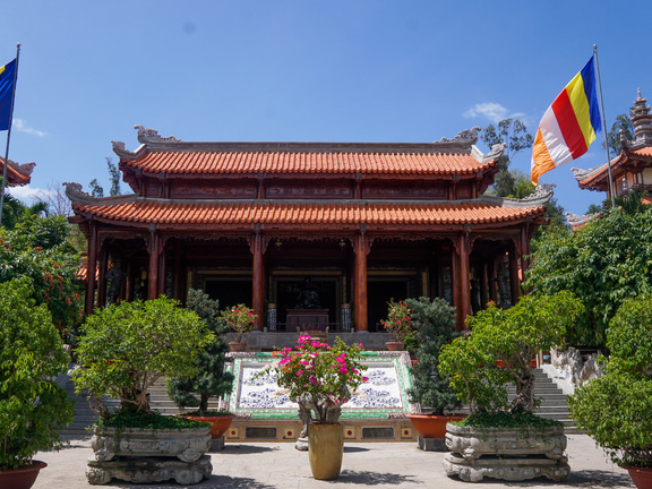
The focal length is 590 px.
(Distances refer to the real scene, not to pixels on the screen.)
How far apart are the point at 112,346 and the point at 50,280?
19.1 ft

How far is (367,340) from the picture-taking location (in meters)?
16.8

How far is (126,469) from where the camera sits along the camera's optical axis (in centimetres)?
738

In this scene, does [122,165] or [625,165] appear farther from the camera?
[625,165]

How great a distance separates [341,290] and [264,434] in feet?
33.5

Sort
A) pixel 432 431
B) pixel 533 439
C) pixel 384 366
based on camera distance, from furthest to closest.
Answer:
1. pixel 384 366
2. pixel 432 431
3. pixel 533 439

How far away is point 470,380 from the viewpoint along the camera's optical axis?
8341 millimetres

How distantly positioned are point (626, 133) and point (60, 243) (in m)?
41.5

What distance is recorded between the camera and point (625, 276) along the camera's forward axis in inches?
493

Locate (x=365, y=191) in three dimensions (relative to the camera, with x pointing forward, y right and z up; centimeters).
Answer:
(2013, 131, 178)

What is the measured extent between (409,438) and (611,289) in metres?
5.29

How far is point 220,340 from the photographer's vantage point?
12.0 metres

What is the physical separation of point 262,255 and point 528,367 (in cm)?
1066

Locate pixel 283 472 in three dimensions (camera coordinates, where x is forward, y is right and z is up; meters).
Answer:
(8.30, -0.60, -3.19)

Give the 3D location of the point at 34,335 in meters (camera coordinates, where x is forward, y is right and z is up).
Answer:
(6.47, -3.23, -1.01)

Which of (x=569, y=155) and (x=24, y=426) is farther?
(x=569, y=155)

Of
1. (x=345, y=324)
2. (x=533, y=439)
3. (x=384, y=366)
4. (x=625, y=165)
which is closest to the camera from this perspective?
(x=533, y=439)

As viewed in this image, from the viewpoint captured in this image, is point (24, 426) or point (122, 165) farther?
point (122, 165)

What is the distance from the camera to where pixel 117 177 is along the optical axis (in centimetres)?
4637

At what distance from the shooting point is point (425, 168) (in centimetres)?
1991

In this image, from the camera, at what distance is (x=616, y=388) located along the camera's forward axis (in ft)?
21.6

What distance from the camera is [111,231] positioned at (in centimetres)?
1790

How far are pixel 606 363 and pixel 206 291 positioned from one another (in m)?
16.4
